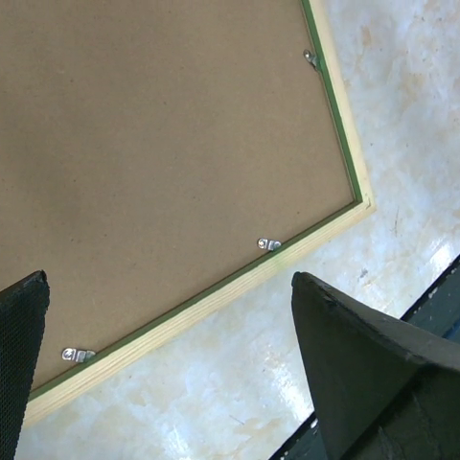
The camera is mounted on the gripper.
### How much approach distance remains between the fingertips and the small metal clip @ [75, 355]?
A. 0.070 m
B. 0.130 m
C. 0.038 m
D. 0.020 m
C

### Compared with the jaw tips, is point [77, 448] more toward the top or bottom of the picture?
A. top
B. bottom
B

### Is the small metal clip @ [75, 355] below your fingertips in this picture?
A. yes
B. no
A

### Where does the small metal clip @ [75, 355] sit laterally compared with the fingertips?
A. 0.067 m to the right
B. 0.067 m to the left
B

